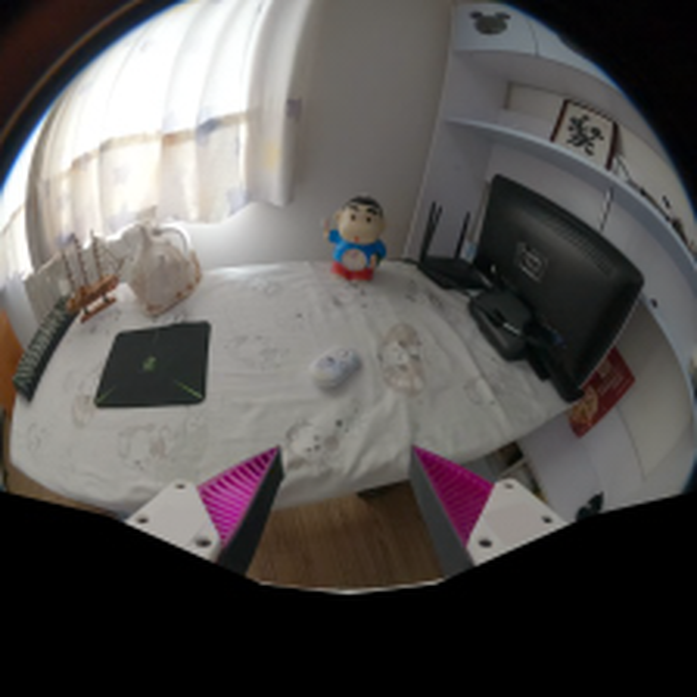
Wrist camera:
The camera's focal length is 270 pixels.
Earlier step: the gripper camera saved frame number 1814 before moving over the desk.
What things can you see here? I can see a cartoon figurine, a monitor, a router, a model ship, a keyboard, a flat black square item, a small pale mouse-like object, a pale bag-like item, curtains, shelves and two gripper fingers.
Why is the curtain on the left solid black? It isn't black; the curtain is pale and lets in bright light from the window.
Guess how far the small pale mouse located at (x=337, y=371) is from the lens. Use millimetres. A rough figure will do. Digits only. 469
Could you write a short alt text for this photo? A fisheye view of a desk with a white patterned cover, set beside a bright curtained window, with two gripper fingers in the foreground.
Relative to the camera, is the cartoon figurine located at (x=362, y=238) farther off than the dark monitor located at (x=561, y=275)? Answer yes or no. yes
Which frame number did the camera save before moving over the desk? It saved frame number 1814.
